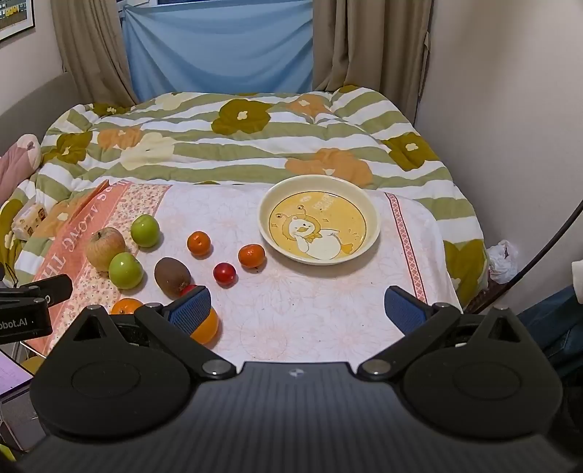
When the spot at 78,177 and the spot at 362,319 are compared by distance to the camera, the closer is the spot at 362,319.
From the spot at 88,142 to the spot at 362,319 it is 125.7 cm.
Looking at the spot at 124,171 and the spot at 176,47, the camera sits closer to the spot at 124,171.
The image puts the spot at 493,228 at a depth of 85.0 cm.
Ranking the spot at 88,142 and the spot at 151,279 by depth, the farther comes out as the spot at 88,142.
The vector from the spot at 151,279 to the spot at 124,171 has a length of 72.3 cm.
